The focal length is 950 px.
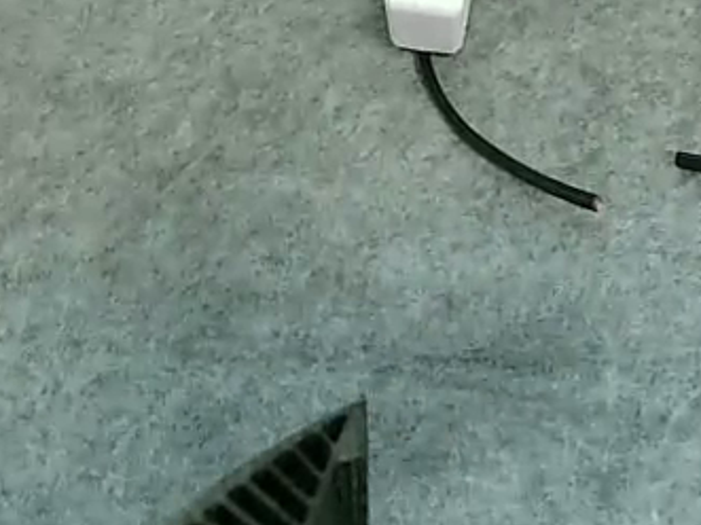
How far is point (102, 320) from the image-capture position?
281 millimetres

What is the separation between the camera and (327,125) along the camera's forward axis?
280mm

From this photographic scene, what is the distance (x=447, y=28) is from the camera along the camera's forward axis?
0.830 ft

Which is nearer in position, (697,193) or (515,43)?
(697,193)

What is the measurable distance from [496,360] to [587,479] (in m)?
0.036

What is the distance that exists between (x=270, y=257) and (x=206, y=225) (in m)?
0.025

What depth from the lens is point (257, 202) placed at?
10.94 inches

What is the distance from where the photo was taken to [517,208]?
24.5cm

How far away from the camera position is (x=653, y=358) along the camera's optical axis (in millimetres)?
215

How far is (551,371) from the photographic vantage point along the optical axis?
0.732 ft

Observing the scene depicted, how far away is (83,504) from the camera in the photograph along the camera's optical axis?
0.847ft

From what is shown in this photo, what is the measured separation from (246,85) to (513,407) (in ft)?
0.446

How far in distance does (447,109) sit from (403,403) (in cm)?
8.3

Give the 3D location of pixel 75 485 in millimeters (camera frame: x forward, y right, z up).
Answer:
(262, -74, -60)

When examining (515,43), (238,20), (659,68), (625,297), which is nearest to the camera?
(625,297)

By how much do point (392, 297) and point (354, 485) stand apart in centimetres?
12.9

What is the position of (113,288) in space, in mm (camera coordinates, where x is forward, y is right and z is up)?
(285, -69, -8)

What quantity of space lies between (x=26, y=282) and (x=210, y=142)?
0.071 m

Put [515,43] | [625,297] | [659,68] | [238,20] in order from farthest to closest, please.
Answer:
[238,20], [515,43], [659,68], [625,297]

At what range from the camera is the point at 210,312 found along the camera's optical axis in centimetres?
26.8

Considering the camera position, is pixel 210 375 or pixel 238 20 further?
pixel 238 20

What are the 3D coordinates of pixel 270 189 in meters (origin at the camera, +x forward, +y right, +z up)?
(0.278, -0.023, 0.021)
